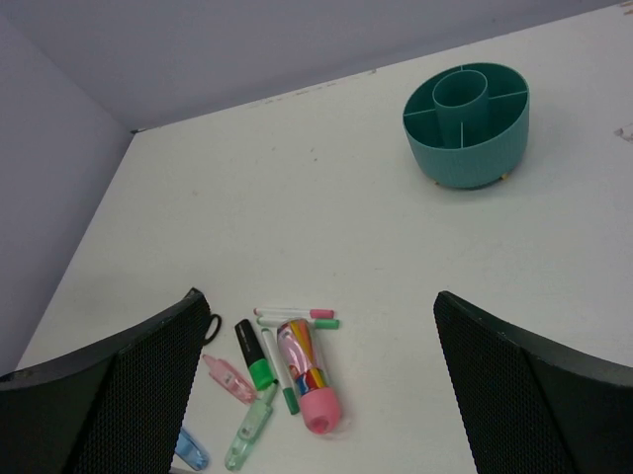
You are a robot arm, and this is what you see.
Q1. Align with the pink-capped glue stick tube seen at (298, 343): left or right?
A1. Left

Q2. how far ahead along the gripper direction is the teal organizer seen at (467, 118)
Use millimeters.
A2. 324 millimeters

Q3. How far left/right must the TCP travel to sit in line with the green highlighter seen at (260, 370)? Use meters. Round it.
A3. 0.08 meters left

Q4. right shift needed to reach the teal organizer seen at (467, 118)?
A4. Yes

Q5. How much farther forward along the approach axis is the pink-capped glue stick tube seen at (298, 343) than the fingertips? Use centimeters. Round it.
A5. 12 centimeters

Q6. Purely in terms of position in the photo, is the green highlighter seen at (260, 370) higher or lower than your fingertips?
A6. Lower

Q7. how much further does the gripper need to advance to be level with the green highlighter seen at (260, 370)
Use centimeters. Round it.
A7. 11 centimeters

